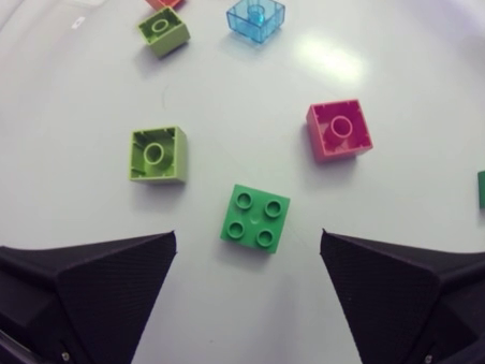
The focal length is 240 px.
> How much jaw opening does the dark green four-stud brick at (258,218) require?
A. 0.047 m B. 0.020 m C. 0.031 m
C.
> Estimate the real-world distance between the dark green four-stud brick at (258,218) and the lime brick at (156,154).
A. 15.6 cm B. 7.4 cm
B.
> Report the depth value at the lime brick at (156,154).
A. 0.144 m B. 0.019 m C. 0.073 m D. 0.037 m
A.
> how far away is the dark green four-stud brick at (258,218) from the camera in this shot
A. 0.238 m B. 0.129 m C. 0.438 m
B.
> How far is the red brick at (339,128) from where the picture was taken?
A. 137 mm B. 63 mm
A.
